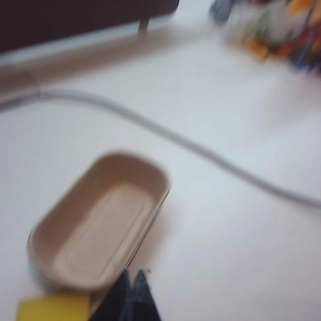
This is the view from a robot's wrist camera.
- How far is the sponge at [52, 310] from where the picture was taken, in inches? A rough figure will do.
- 12 inches.
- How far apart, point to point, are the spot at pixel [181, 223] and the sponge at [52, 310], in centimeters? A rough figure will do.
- 19 centimeters.
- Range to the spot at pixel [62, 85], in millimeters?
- 596 millimeters.
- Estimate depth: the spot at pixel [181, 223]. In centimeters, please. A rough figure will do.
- 41 centimeters.
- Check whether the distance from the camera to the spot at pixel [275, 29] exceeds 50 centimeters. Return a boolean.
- True
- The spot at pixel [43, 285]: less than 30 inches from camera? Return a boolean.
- True
